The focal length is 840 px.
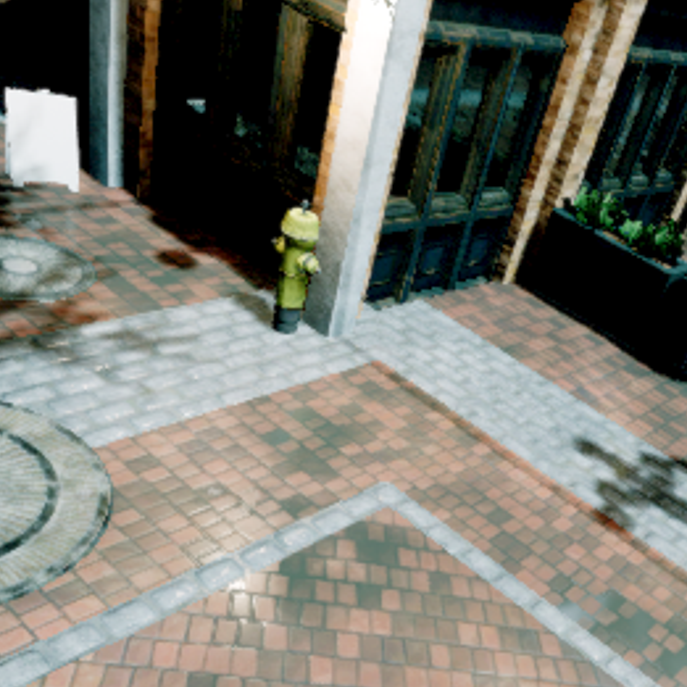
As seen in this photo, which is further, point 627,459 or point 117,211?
point 117,211

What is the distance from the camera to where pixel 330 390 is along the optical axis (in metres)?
6.56

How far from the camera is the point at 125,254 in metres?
7.81

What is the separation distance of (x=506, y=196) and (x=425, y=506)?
4.30 metres

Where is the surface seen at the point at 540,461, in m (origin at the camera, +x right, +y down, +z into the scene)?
(1.51, 0.90, 6.25)

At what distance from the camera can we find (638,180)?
426 inches

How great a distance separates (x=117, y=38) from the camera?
27.7ft

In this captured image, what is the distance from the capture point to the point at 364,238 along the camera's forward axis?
6.99 m

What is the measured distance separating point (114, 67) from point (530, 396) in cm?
467

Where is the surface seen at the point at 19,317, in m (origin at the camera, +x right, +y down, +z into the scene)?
(-2.23, -0.10, 6.56)

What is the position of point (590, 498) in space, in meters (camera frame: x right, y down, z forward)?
(1.83, 1.14, 5.95)

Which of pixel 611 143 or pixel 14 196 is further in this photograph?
pixel 611 143

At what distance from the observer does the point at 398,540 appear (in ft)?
16.9

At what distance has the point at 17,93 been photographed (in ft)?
27.0

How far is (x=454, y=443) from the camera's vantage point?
6266 mm

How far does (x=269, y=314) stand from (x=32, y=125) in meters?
2.73

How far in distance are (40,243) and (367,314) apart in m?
2.66

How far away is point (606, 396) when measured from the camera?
7512mm

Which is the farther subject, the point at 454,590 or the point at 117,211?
the point at 117,211

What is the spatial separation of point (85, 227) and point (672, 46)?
6.52 m

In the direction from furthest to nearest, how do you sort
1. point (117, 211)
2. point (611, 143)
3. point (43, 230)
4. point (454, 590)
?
point (611, 143)
point (117, 211)
point (43, 230)
point (454, 590)

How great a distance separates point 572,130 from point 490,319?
6.56ft

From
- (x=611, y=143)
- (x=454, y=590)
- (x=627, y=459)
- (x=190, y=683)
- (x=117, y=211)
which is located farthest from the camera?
(x=611, y=143)
